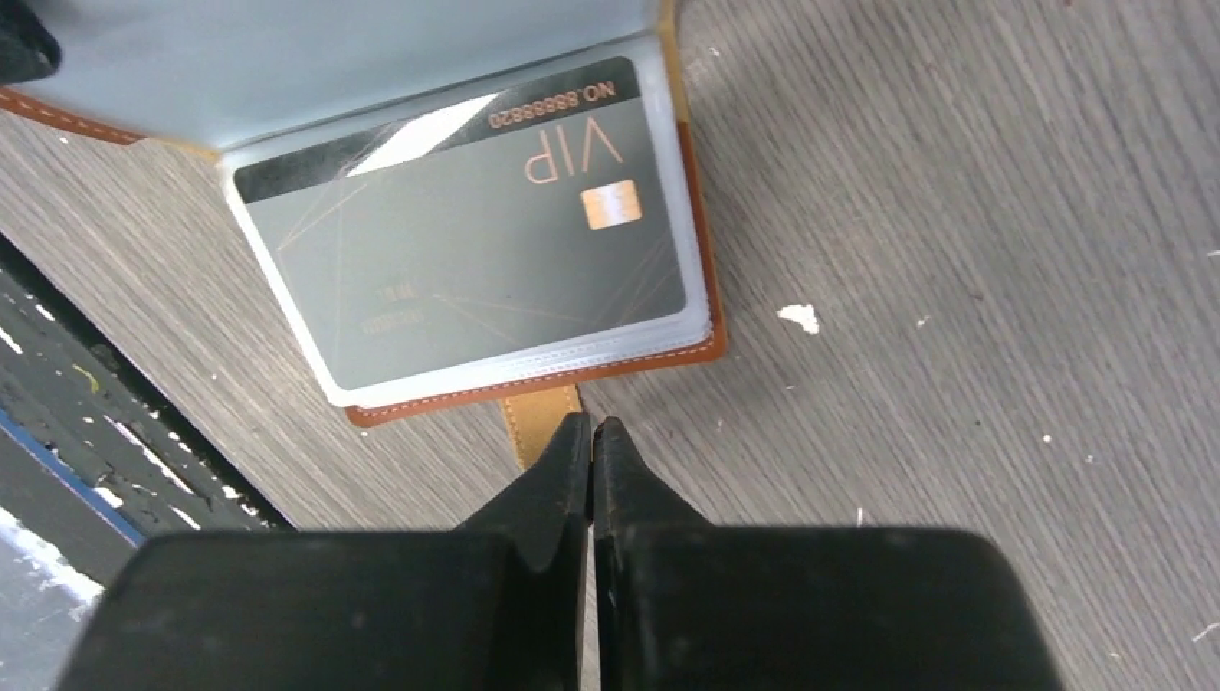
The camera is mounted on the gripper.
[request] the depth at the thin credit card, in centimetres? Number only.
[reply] 14.4
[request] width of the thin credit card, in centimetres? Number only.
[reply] 5.7
